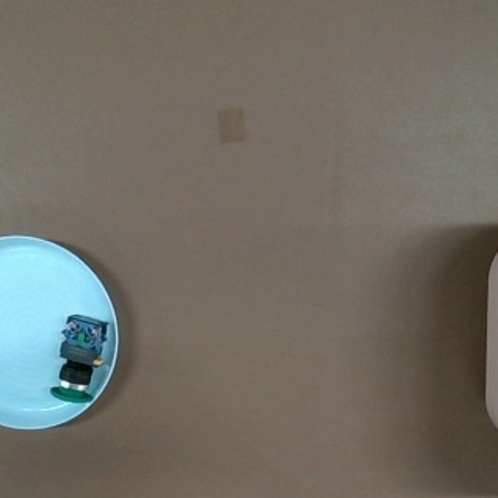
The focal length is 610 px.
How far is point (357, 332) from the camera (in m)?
0.57
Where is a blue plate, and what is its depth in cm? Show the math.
Position in the image: (5, 299)
Opposite edges: (22, 237), (22, 428)
Size in pixels = 428 - 237 = 191 px
Real size ≈ 18.4 cm
Depth = focal length × real size / size in pixels = 610 × 18.4 / 191 = 58.8 cm
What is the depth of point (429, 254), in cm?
55.0
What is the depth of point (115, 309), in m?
0.58
